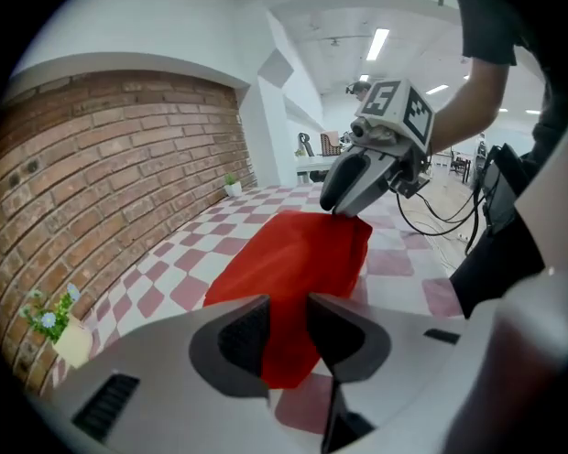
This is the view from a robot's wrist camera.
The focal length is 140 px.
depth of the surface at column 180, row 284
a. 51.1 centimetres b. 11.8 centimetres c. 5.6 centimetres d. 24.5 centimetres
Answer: d. 24.5 centimetres
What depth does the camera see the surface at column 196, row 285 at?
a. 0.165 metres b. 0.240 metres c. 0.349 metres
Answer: b. 0.240 metres
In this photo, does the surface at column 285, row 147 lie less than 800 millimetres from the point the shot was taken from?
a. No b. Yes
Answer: a. No
